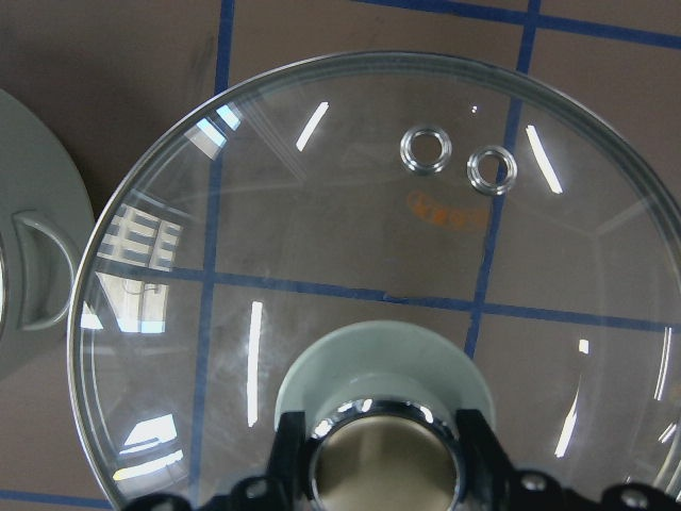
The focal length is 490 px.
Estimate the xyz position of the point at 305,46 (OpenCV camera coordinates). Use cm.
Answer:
(-3.2, -16.1, 38.4)

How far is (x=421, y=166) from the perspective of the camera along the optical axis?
0.744 feet

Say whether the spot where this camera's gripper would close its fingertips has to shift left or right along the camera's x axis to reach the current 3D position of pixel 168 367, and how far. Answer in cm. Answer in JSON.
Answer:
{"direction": "left", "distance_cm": 9.1}

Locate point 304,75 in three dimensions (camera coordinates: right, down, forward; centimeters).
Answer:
(-1.5, -6.3, 17.4)

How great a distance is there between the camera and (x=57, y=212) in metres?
0.33

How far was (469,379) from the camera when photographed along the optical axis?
0.15 meters

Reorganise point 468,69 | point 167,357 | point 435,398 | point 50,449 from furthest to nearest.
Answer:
point 50,449 > point 167,357 > point 468,69 > point 435,398

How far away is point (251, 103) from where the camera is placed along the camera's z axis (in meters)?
0.18

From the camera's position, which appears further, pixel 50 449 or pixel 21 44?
pixel 50 449

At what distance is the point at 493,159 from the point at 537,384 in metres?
0.27

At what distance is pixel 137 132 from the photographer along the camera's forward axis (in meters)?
0.39

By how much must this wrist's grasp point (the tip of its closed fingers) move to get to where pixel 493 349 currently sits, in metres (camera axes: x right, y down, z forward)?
(0.122, 0.028, 0.286)

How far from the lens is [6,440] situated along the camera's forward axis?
45.2 cm

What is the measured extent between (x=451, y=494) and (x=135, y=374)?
5.70 inches

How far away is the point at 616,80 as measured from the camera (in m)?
0.39

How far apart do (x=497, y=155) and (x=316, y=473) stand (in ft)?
0.49

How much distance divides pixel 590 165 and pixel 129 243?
18.6 centimetres

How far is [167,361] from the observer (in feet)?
0.73

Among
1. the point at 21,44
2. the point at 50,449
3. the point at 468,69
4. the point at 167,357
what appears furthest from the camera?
the point at 50,449

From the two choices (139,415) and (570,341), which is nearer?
(139,415)

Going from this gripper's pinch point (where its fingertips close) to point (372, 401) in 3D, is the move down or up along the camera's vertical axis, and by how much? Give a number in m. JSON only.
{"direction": "up", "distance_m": 0.020}

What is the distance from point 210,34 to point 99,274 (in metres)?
0.26

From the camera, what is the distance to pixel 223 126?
0.604ft

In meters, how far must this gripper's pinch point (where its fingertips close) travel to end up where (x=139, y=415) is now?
0.11

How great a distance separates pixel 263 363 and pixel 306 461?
0.411 ft

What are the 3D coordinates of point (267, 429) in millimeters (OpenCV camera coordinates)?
(-39, 87, 241)

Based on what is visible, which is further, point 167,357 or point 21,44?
point 21,44
